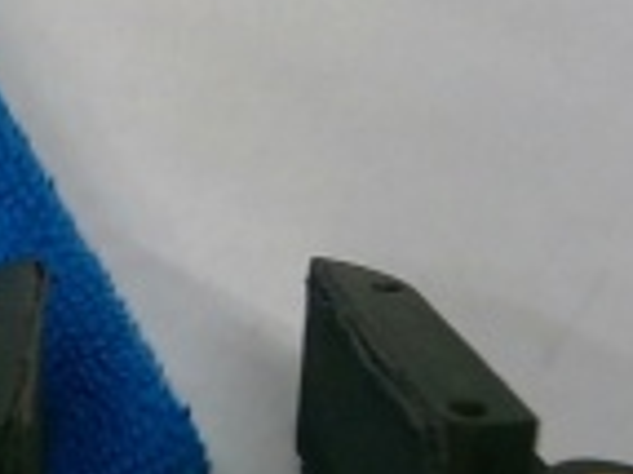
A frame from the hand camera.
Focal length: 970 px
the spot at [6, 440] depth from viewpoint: 66 mm
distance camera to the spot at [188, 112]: 138 mm
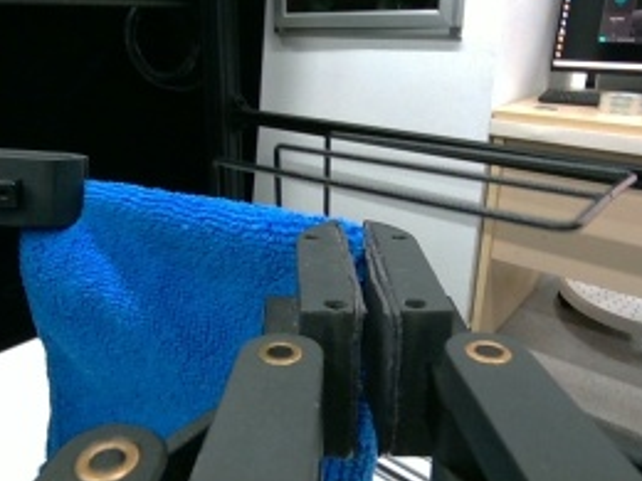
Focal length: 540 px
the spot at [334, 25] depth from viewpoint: 1588 mm
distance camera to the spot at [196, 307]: 166 mm
